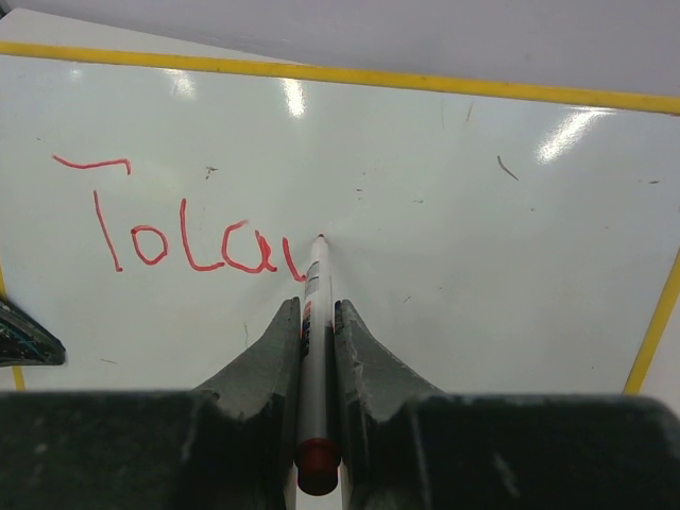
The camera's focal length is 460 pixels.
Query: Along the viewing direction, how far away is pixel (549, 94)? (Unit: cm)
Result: It's about 18.4cm away.
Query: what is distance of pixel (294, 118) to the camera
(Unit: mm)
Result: Roughly 201mm from the viewpoint.
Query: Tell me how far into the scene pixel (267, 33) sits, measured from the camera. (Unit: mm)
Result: Roughly 592mm.
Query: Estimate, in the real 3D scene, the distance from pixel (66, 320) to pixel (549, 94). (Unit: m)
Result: Around 0.275m, point to point.
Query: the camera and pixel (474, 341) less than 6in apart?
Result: no
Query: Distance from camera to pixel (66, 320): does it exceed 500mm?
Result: no
